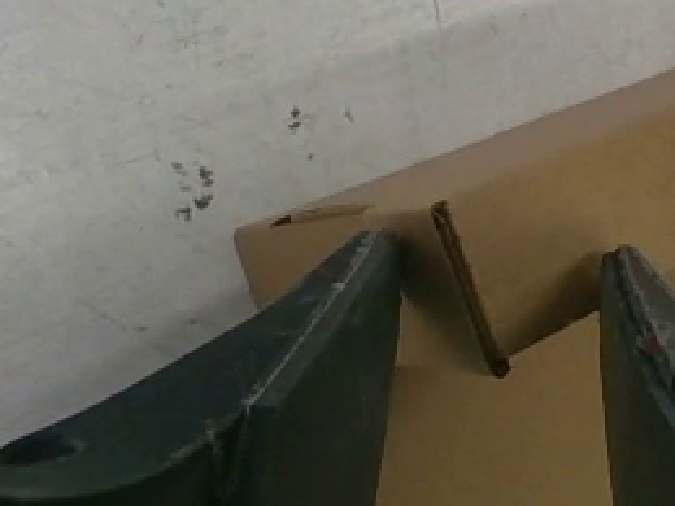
Operator: What's the spatial distance between the spot at pixel (385, 94) and the spot at pixel (157, 294)? In centimetres, please. Leave out the unit.
Robot: 6.5
Operator: The spot at pixel (263, 299) is how far from the spot at pixel (468, 136)? In centimetres, please. Leave out the unit.
Robot: 6.2
Operator: What is the depth value of the spot at pixel (157, 294)? In centimetres, please. Leave out the unit.
Robot: 20.6
Operator: How far from the camera would you say the spot at pixel (263, 299) is? In centimetres, please. Leave out the unit.
Robot: 20.9
